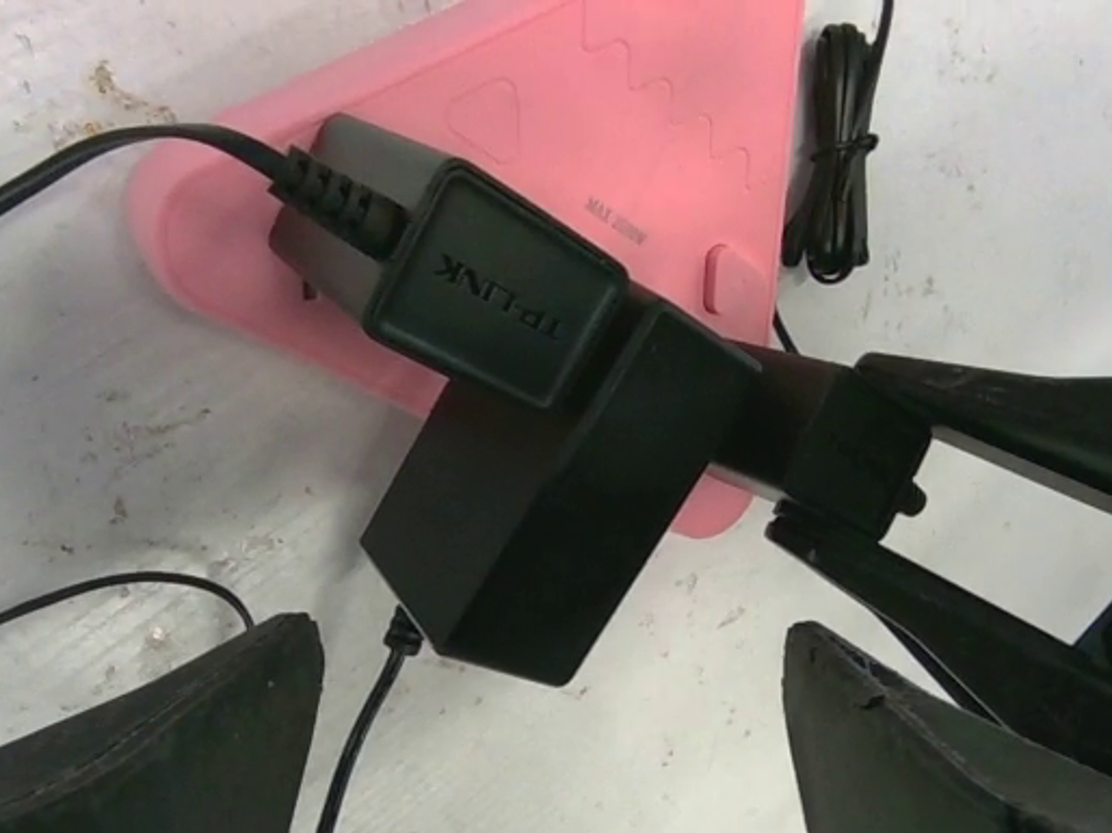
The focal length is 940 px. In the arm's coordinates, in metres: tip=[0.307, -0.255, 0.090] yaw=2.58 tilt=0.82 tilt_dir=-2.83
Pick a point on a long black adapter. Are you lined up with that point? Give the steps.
Long black adapter: at (602, 394)
Going straight down, the gripper lands at: (510, 612)
Error right in the picture ≈ 0.013 m
Error up in the picture ≈ 0.037 m
Picture right, in the arm's axes = (cos(yaw), sin(yaw)) = (cos(2.58), sin(2.58)) = (-0.846, 0.533)
Picture up, in the arm's axes = (-sin(yaw), cos(yaw)) = (-0.533, -0.846)
Move = error right × picture right + error up × picture up = 0.013 × (-0.846, 0.533) + 0.037 × (-0.533, -0.846) = (-0.031, -0.024) m
Goal = tip + move = (0.307, -0.255) + (-0.031, -0.024) = (0.276, -0.279) m
Distance to move = √((-0.031)² + (-0.024)²) = 0.039 m
Lined up (within 0.02 m)? 0.039 ≥ 0.02, so no
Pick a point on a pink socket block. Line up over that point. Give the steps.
Pink socket block: at (615, 102)
Going straight down, the gripper lands at: (510, 612)
Error right in the picture ≈ 0.041 m
Error up in the picture ≈ 0.086 m
Picture right, in the arm's axes = (cos(yaw), sin(yaw)) = (cos(2.58), sin(2.58)) = (-0.846, 0.533)
Picture up, in the arm's axes = (-sin(yaw), cos(yaw)) = (-0.533, -0.846)
Move = error right × picture right + error up × picture up = 0.041 × (-0.846, 0.533) + 0.086 × (-0.533, -0.846) = (-0.081, -0.051) m
Goal = tip + move = (0.307, -0.255) + (-0.081, -0.051) = (0.226, -0.306) m
Distance to move = √((-0.081)² + (-0.051)²) = 0.096 m
Lined up before the move (within 0.02 m)? 0.096 ≥ 0.02, so no
